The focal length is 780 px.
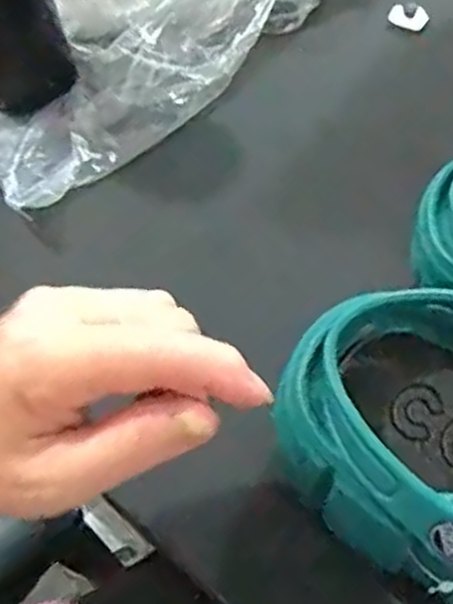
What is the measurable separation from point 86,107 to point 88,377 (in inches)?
11.26

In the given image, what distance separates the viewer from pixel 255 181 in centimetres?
49.4

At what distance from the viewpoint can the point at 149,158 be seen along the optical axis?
1.601 feet

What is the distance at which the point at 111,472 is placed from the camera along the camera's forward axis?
0.26m

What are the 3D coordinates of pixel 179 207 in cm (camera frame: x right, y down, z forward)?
(-2.9, -6.1, 49.3)

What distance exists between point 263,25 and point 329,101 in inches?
2.71

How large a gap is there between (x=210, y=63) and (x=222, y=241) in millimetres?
121

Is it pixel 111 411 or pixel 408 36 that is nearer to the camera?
pixel 111 411

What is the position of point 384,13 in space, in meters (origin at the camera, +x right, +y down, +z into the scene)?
(0.113, -0.206, 0.530)

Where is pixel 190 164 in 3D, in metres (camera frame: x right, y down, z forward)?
(-0.023, -0.088, 0.491)

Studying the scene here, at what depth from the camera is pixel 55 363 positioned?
0.819ft

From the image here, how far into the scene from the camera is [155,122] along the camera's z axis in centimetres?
49.6

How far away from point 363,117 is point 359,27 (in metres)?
0.07

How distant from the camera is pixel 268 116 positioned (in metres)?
0.50

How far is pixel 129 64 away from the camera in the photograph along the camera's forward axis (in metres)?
0.51

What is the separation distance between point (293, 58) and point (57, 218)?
0.19m

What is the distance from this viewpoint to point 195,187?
0.49 meters

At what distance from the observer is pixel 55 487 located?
260 mm

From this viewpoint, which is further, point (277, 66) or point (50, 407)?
point (277, 66)

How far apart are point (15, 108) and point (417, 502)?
0.37 metres

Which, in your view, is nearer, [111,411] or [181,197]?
[111,411]
